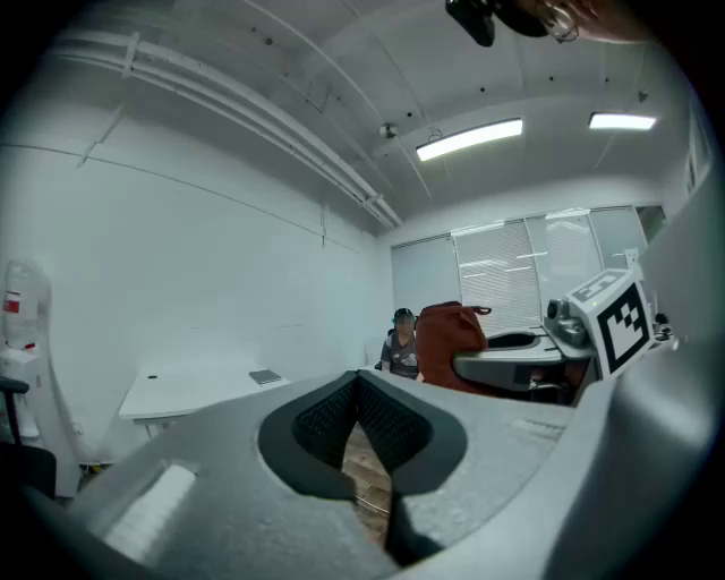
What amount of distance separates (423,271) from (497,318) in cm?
136.0

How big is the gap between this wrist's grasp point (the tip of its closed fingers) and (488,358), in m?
0.104

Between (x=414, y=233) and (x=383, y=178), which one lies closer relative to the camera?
(x=383, y=178)

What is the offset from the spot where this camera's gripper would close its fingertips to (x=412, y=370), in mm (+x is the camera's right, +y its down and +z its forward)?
(474, 736, 1384)

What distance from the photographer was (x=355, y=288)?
2.546 m

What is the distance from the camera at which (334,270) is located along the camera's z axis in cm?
222.0

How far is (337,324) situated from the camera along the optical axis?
2.127 m

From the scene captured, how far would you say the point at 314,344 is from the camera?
5.898 ft

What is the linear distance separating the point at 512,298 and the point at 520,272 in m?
0.396

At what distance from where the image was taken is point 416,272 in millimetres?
2797

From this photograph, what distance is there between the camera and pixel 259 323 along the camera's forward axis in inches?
52.78

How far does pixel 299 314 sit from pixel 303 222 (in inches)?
41.53

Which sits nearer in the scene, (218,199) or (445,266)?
(218,199)

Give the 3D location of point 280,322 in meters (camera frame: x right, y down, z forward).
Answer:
(-0.769, 0.323, 1.505)

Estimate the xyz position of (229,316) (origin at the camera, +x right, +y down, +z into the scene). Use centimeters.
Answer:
(-103.9, 22.4, 113.5)

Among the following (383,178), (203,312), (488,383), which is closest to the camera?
(488,383)

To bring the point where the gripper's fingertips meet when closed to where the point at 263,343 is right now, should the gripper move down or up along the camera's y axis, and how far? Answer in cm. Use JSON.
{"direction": "down", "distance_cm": 43.6}

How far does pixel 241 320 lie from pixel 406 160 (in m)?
3.304

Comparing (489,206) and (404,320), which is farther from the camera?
(489,206)

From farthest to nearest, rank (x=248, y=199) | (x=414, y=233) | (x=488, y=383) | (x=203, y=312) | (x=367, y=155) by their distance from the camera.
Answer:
(x=414, y=233)
(x=367, y=155)
(x=248, y=199)
(x=203, y=312)
(x=488, y=383)

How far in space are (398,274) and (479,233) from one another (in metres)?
1.495

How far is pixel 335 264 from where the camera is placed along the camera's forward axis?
88.88 inches

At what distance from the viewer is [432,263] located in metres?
2.661

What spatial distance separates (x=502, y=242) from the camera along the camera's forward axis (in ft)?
6.825

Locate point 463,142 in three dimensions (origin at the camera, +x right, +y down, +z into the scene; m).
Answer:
(1.090, -1.567, 1.334)

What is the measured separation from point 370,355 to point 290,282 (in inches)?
66.00

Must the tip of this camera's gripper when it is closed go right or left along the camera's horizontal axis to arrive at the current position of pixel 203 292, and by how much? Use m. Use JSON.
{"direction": "left", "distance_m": 1.174}
